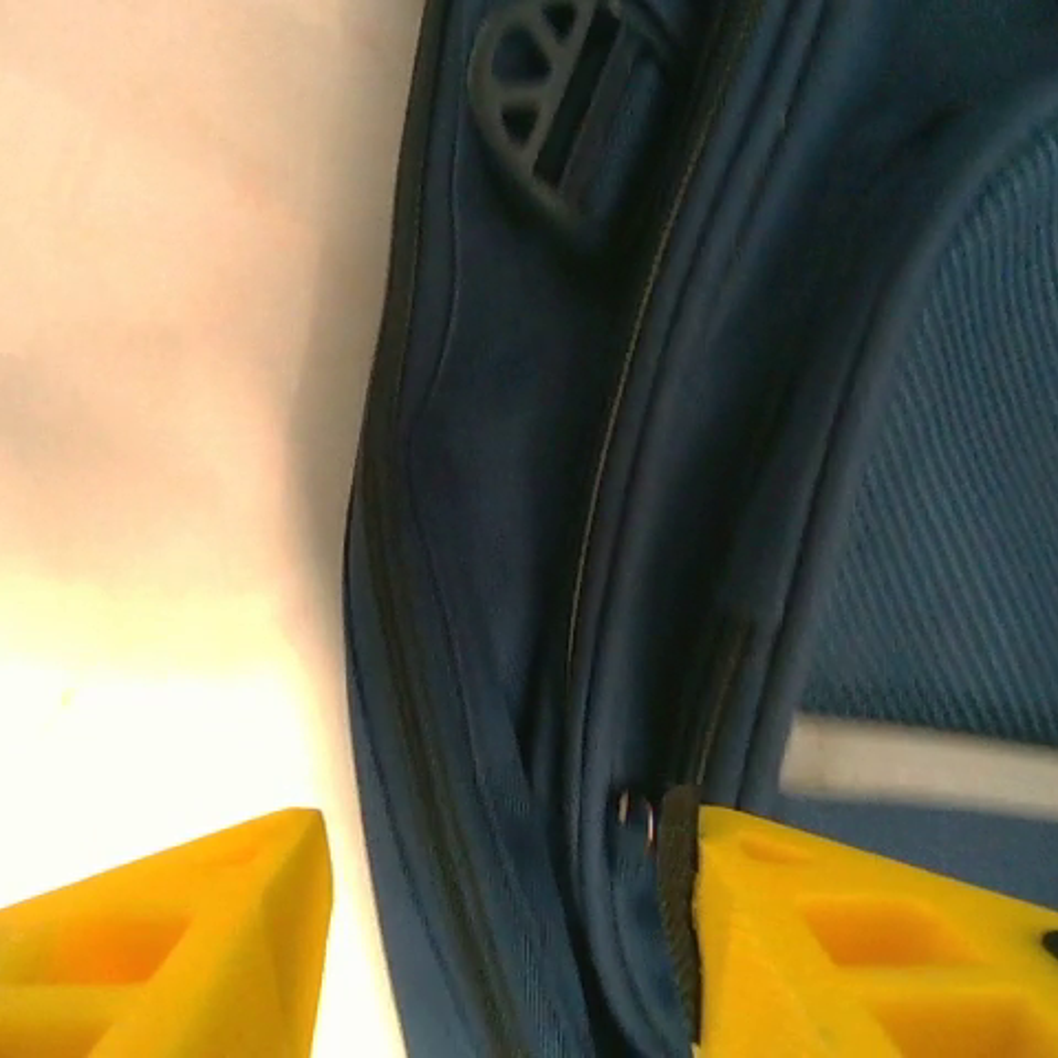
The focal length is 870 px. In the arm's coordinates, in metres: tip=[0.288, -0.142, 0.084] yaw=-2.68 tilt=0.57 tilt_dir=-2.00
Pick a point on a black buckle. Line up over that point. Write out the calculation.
Black buckle: at (565, 71)
Going straight down, the gripper lands at: (382, 729)
Offset right in the picture ~ 0.030 m
Offset up in the picture ~ 0.096 m
Picture right, in the arm's axes = (cos(yaw), sin(yaw)) = (cos(-2.68), sin(-2.68)) = (-0.895, -0.445)
Picture up, in the arm's axes = (-sin(yaw), cos(yaw)) = (0.445, -0.895)
Move = offset right * picture right + offset up * picture up = 0.030 * (-0.895, -0.445) + 0.096 * (0.445, -0.895) = (0.016, -0.099) m
Target = tip + move = (0.288, -0.142) + (0.016, -0.099) = (0.304, -0.241) m
Length of the move = sqrt(0.016**2 + (-0.099)**2) = 0.100 m
Lined up before the move (within 0.02 m)? 0.100 >= 0.02, so no
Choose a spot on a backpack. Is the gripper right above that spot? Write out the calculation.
Backpack: at (772, 486)
Going straight down, the gripper lands at: (382, 729)
Offset right in the picture ~ 0.057 m
Offset up in the picture ~ 0.035 m
Picture right, in the arm's axes = (cos(yaw), sin(yaw)) = (cos(-2.68), sin(-2.68)) = (-0.895, -0.445)
Picture up, in the arm's axes = (-sin(yaw), cos(yaw)) = (0.445, -0.895)
Move = offset right * picture right + offset up * picture up = 0.057 * (-0.895, -0.445) + 0.035 * (0.445, -0.895) = (-0.035, -0.057) m
Target = tip + move = (0.288, -0.142) + (-0.035, -0.057) = (0.253, -0.199) m
Length of the move = sqrt((-0.035)**2 + (-0.057)**2) = 0.067 m
Lined up (within 0.02 m)? 0.067 >= 0.02, so no
